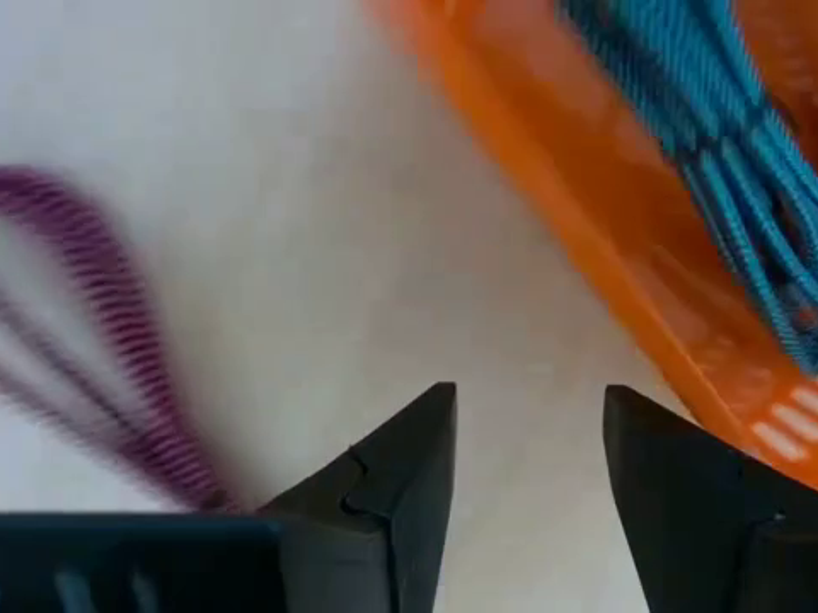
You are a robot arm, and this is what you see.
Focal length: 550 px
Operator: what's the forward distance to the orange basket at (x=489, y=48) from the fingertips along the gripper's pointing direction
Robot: Looking down the gripper's axis, the fingertips are behind the orange basket at (x=489, y=48) by 3.3 centimetres.
